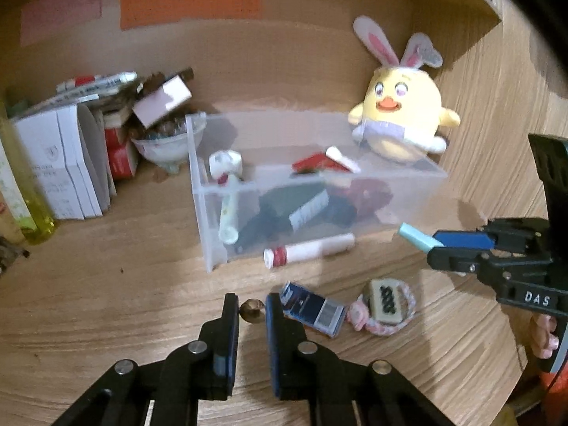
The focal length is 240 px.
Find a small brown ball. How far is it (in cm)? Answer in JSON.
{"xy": [252, 311], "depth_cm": 12.5}
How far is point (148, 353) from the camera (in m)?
0.14
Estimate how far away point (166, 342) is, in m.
0.15
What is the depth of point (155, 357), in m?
0.14
